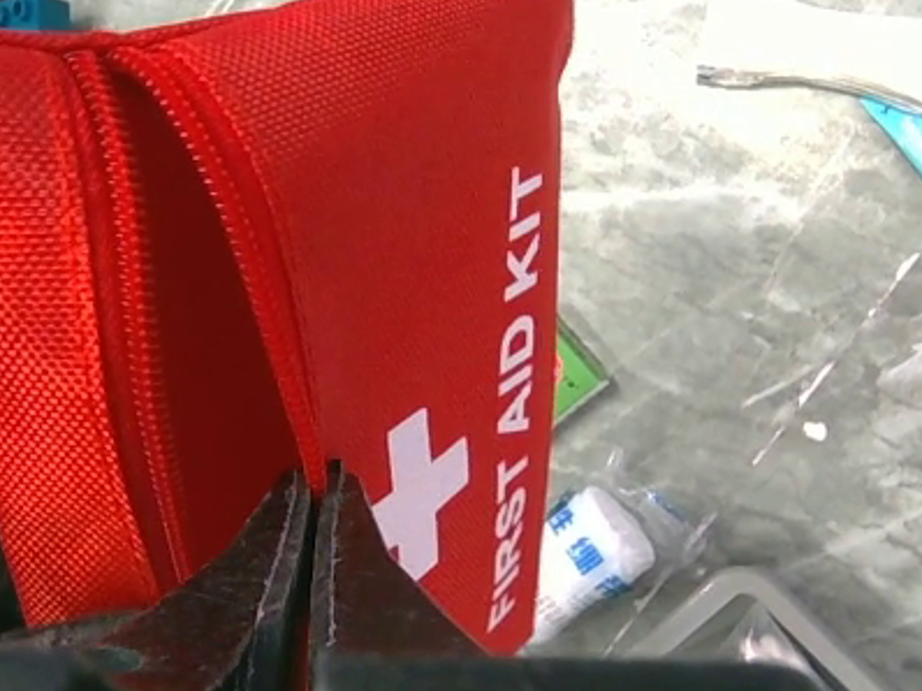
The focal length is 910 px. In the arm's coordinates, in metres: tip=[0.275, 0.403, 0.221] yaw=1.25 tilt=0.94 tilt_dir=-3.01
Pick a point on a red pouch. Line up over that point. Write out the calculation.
Red pouch: at (235, 249)
Going straight down, the gripper lands at: (388, 471)
Gap right in the picture ~ 0.006 m (measured in the arm's xy plane; from this camera angle, the point appears left of the landing spot)
Gap up in the picture ~ 0.037 m
Picture right, in the arm's axes = (cos(yaw), sin(yaw)) = (cos(1.25), sin(1.25)) = (0.315, 0.949)
Picture up, in the arm's axes = (-sin(yaw), cos(yaw)) = (-0.949, 0.315)
Move = gap right * picture right + gap up * picture up = 0.006 * (0.315, 0.949) + 0.037 * (-0.949, 0.315) = (-0.033, 0.017) m
Target = tip + move = (0.275, 0.403) + (-0.033, 0.017) = (0.242, 0.420) m
Length of the move = sqrt((-0.033)**2 + 0.017**2) = 0.037 m
Already lined up (within 0.02 m)? 0.037 >= 0.02, so no
